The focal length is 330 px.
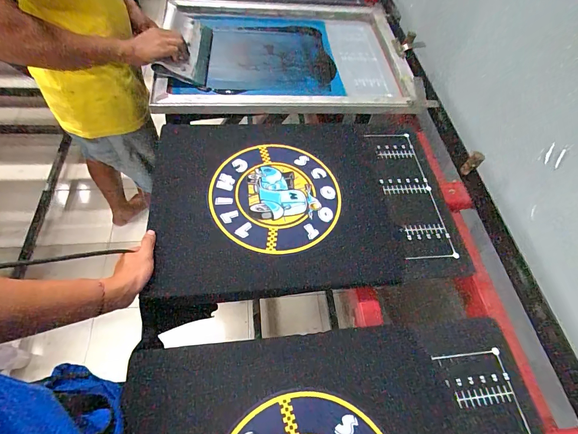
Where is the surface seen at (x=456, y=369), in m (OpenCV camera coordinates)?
(0.263, 0.240, 0.513)

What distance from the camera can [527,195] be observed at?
698mm

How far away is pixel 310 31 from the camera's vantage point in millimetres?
1046

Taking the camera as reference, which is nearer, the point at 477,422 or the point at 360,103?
the point at 477,422

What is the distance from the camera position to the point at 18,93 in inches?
84.66

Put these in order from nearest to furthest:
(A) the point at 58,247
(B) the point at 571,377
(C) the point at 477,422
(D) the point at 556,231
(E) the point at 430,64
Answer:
(C) the point at 477,422 → (B) the point at 571,377 → (D) the point at 556,231 → (E) the point at 430,64 → (A) the point at 58,247

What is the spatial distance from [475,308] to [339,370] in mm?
317

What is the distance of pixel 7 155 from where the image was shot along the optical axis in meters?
1.90

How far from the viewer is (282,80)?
96.1cm

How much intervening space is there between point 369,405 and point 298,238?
28.9 cm

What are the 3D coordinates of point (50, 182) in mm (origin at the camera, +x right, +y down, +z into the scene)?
(-1345, -193, 1845)

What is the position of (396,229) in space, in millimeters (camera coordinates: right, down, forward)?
(212, 24, 643)

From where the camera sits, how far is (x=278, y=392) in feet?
1.56

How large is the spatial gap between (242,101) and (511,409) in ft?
2.56

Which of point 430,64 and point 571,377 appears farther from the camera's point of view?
point 430,64

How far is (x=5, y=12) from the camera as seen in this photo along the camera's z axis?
1.863ft

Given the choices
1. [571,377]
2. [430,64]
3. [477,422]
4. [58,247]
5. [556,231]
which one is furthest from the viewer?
[58,247]

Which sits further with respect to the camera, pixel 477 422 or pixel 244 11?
pixel 244 11

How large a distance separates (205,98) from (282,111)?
18.6cm

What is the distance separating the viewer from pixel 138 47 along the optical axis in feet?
2.51

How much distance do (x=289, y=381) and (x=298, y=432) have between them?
63mm

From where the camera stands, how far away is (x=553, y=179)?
653 mm

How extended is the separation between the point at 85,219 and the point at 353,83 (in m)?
1.42
